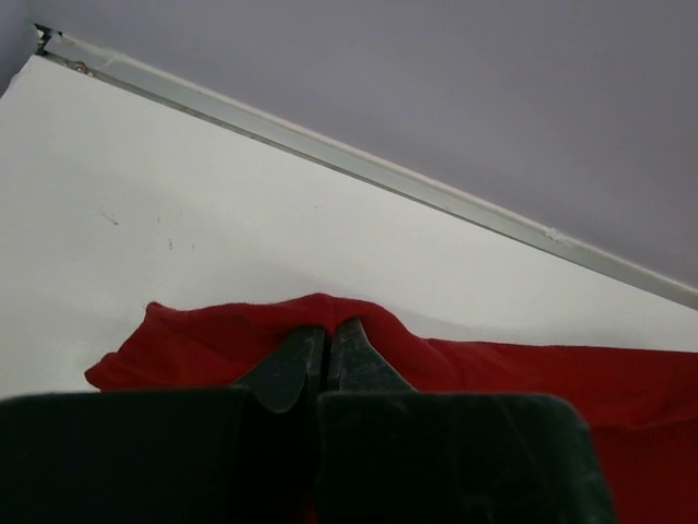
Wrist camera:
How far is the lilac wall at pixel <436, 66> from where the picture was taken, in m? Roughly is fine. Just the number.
0.36
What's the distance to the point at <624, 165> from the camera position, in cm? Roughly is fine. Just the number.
41
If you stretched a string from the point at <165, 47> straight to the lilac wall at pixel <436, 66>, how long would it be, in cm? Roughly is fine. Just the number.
26
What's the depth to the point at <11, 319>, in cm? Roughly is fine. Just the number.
33
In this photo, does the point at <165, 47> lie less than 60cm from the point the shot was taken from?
Yes.
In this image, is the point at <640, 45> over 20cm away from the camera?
Yes.
